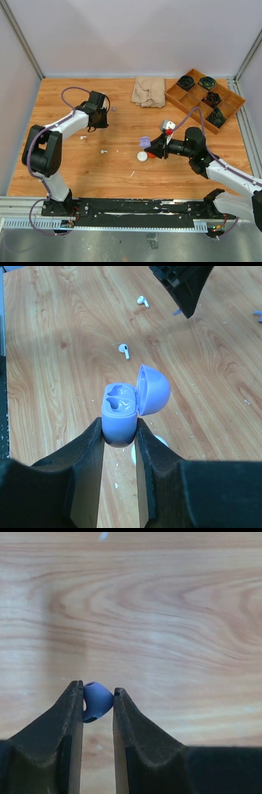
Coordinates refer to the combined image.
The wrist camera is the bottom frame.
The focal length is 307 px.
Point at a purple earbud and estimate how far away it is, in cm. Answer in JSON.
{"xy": [96, 700], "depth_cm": 14.4}
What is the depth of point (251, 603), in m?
0.19
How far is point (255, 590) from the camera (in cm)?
18.4
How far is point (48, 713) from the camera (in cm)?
10.4
